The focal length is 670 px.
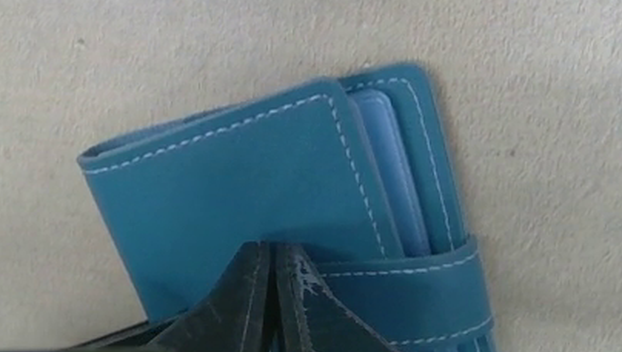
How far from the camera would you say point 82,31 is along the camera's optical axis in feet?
0.52

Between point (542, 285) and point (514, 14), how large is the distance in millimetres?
63

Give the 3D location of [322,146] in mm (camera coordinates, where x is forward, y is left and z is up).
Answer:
(144, -2, 6)

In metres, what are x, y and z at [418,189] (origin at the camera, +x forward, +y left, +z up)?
(0.151, -0.024, -0.003)

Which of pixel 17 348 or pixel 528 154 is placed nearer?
pixel 528 154

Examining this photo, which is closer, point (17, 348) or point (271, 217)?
point (271, 217)

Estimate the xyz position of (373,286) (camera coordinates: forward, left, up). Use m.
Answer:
(0.148, -0.013, -0.024)

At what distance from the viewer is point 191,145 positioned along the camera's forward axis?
148 mm

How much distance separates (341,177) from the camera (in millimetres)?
145

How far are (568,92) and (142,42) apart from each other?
3.81 inches

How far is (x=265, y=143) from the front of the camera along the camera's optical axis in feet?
0.48

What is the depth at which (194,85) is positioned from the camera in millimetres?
158

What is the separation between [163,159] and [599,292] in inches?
4.08

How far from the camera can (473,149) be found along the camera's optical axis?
0.494 ft

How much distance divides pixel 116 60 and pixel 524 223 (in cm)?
10.3

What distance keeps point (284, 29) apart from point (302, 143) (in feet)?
0.09

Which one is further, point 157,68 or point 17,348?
point 17,348

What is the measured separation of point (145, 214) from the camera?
15.5 centimetres

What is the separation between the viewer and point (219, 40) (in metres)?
0.15

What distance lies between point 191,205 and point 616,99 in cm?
9.4

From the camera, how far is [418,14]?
0.469ft
